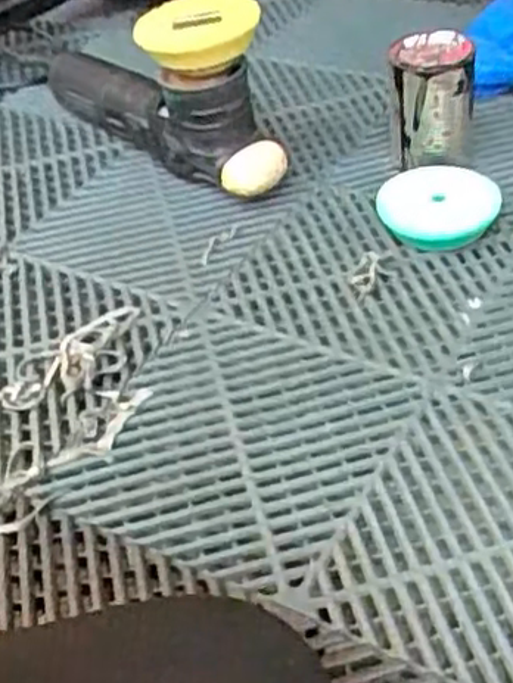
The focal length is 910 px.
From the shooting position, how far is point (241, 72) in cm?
75.4

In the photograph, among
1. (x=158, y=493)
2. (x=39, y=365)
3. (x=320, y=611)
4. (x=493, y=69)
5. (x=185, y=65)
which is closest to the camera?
(x=320, y=611)

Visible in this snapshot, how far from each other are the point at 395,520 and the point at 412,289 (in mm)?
223

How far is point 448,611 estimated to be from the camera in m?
0.491

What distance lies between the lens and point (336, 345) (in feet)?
2.201

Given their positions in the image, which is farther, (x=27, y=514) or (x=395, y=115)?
(x=395, y=115)

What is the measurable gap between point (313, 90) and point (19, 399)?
0.494 m

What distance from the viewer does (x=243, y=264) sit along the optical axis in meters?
0.749

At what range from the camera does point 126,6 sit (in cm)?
106.5

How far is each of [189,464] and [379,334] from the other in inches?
7.08

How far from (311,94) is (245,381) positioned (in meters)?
0.420

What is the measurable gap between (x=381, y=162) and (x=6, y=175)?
1.166 feet

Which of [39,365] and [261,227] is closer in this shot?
[39,365]

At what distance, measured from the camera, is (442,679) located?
0.459 meters

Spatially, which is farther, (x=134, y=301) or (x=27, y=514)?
(x=134, y=301)

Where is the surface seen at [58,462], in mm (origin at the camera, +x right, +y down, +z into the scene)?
(-128, 79, 602)

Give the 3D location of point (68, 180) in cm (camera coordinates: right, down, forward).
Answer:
(-17.4, -15.0, 87.7)

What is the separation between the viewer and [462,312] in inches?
26.45

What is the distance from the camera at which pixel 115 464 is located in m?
0.597

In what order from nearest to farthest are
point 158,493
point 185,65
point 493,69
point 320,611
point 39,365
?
point 320,611
point 158,493
point 39,365
point 185,65
point 493,69

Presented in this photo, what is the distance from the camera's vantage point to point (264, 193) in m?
0.818

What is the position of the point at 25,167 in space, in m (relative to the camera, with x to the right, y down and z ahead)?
(-0.220, -0.167, 0.906)

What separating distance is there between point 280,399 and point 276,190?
0.851 feet
